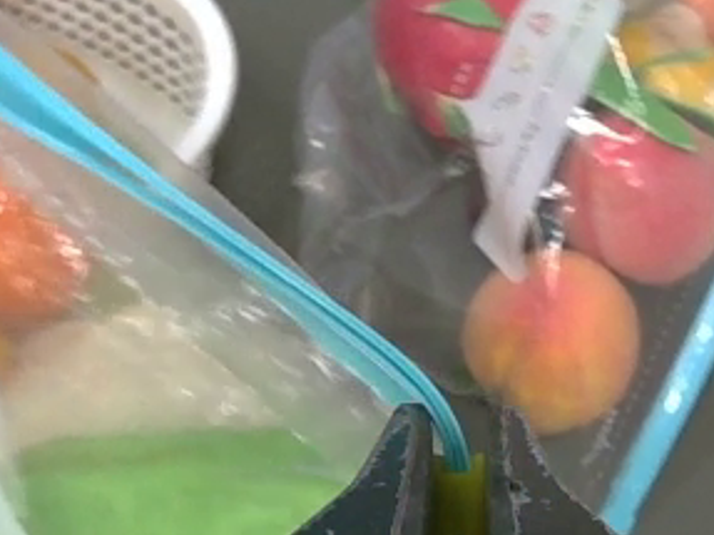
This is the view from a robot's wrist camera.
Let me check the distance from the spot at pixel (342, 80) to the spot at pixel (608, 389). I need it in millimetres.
Just about 190 mm.

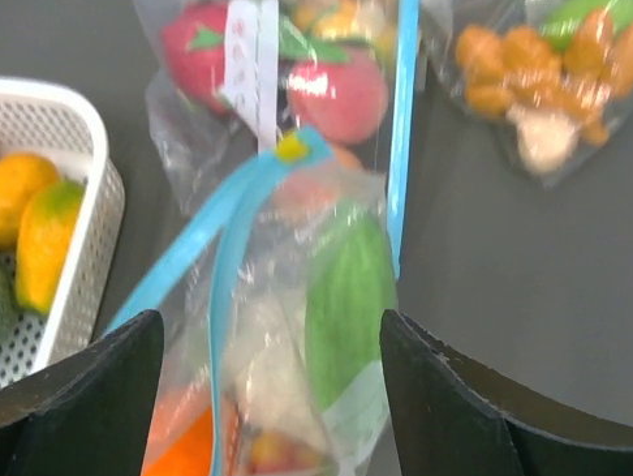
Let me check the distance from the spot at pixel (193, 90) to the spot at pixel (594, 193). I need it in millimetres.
Just about 325 mm.

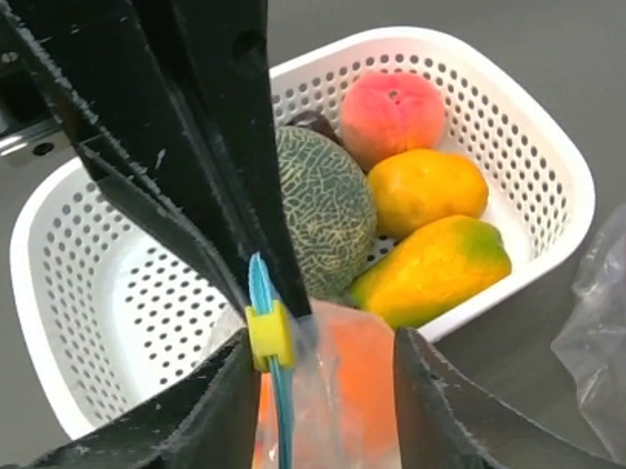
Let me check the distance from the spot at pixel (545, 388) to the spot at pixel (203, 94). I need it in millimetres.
Just about 344 mm.

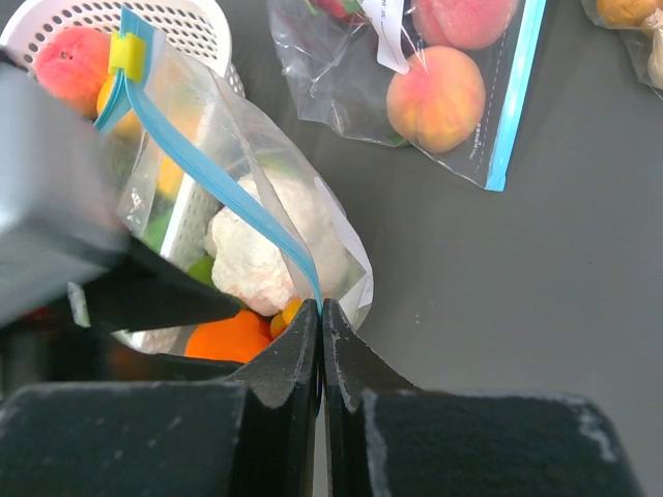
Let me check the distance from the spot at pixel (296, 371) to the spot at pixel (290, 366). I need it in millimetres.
Just about 3 mm.

